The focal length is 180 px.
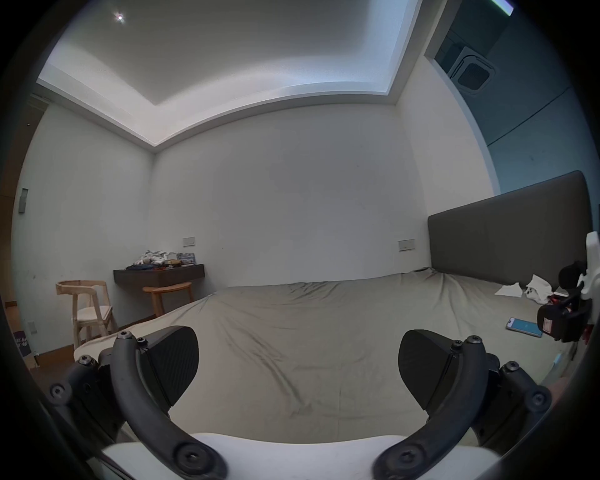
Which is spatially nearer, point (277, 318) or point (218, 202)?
point (277, 318)

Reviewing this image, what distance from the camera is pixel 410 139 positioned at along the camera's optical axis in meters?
1.450

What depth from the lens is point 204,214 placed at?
5.390 ft

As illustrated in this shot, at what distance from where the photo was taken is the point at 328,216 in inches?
60.22

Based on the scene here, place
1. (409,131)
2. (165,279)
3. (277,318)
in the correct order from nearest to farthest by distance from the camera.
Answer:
(277,318) → (165,279) → (409,131)

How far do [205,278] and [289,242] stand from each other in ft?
3.135

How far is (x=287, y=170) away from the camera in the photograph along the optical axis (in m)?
1.578

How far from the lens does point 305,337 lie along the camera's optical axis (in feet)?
1.938

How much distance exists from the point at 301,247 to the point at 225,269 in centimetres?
77.2

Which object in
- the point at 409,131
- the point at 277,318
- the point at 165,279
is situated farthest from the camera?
the point at 409,131

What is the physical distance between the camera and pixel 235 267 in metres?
1.600

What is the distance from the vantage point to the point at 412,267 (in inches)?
56.51

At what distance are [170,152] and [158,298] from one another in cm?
185.9

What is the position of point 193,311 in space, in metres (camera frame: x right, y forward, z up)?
(-0.628, 0.876, -0.418)

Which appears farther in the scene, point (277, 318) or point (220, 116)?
point (220, 116)

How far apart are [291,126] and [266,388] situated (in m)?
1.993

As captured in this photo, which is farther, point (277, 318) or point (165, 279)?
point (165, 279)

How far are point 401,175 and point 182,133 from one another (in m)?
2.549

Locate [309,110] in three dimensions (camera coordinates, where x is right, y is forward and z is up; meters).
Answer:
(0.101, 1.580, 1.396)

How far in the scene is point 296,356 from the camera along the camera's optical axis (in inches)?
18.50

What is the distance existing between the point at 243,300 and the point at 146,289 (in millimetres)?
824

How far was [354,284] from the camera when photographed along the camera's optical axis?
130.4 centimetres

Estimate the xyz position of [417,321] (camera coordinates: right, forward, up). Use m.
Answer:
(0.457, 0.552, -0.314)
